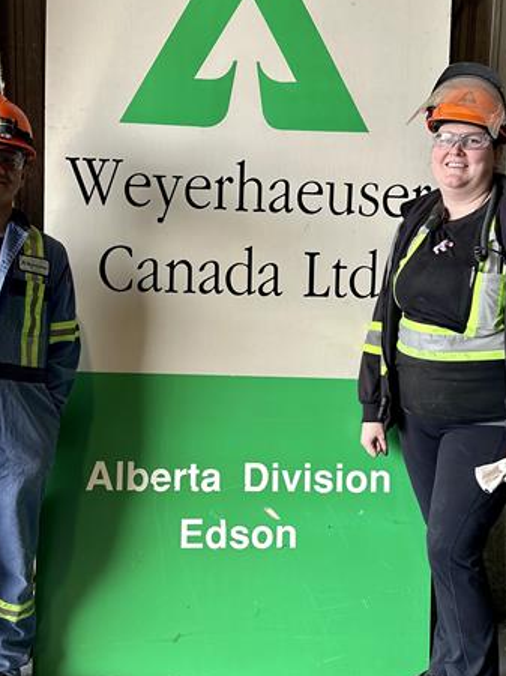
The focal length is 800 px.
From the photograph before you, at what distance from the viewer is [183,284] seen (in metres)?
2.61

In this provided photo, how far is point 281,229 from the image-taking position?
262cm

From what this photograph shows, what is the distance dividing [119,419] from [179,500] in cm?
33

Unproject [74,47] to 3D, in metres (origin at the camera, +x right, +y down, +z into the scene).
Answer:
(-0.56, -0.91, 2.52)

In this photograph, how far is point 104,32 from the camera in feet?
8.28

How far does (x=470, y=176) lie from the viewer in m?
2.25

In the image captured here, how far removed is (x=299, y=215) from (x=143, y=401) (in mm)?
794

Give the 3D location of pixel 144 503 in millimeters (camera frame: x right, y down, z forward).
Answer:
(-354, 544, 2618)

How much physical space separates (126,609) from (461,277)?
150cm

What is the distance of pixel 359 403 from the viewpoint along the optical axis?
2662 mm

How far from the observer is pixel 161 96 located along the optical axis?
2.55 metres

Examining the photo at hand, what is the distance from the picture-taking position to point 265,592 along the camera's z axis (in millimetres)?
2648

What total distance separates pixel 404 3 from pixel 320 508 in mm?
1668

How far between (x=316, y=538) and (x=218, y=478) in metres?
0.38

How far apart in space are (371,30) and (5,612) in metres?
2.16

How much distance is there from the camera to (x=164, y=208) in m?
2.59

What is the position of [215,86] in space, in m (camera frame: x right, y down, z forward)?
(-0.12, -0.80, 2.56)

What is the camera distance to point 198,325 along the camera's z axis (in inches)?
103
